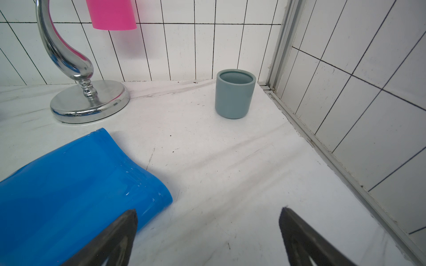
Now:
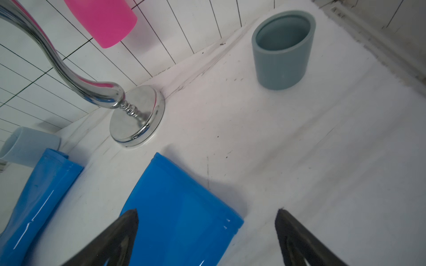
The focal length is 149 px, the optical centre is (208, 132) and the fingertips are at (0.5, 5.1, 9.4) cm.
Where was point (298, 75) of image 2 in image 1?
[242, 111]
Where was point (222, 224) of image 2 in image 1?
[150, 197]
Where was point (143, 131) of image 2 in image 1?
[93, 112]
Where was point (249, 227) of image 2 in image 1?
[175, 212]
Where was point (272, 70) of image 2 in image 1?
[226, 98]
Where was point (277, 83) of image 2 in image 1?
[227, 111]
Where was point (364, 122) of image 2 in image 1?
[278, 150]
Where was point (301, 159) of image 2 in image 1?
[234, 164]
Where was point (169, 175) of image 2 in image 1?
[106, 149]
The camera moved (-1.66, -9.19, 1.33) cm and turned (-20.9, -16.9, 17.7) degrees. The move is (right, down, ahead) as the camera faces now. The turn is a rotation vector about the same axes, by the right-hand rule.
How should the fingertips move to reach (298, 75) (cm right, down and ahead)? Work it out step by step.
Match in image 1: (242, 111)
Lens distortion: small
Corrected for the turn = (242, 111) rotated by (20.9, 16.9, -17.7) degrees = (282, 22)
Parallax in y = 22 − 75 = -53 px
Pixels from centre = 22 − 132 = -110 px
Depth = (focal length × move down − pixels from centre × move ahead) ÷ parallax = (149 × (-9.19) − (-110) × 1.33) ÷ (-53) = (-1369.31 − (-146.3)) ÷ (-53) = -1223.01 ÷ (-53) = 23.1 cm
Right of the camera ≈ 14.0 cm
Down from the camera ≈ -8.3 cm
From the fingertips = (right, down, depth) − fingertips = (14.0, -8.3, 23.1) − (0.5, 5.1, 9.4) = (13.5, -13.4, 13.7) cm
Between the fingers? no
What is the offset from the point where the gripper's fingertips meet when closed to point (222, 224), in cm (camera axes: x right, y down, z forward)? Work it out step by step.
Match in image 1: (150, 197)
Lens distortion: small
Corrected for the turn = (150, 197) rotated by (20.9, 16.9, -17.7) degrees = (211, 144)
Parallax in y = 144 − 224 = -80 px
Pixels from centre = 144 − 132 = 12 px
Depth = (focal length × move down − pixels from centre × move ahead) ÷ parallax = (149 × (-9.19) − 12 × 1.33) ÷ (-80) = (-1369.31 − 15.96) ÷ (-80) = -1385.27 ÷ (-80) = 17.3 cm
Right of the camera ≈ 1.6 cm
Down from the camera ≈ 9.9 cm
From the fingertips = (right, down, depth) − fingertips = (1.6, 9.9, 17.3) − (0.5, 5.1, 9.4) = (1.1, 4.8, 7.9) cm
Between the fingers? no
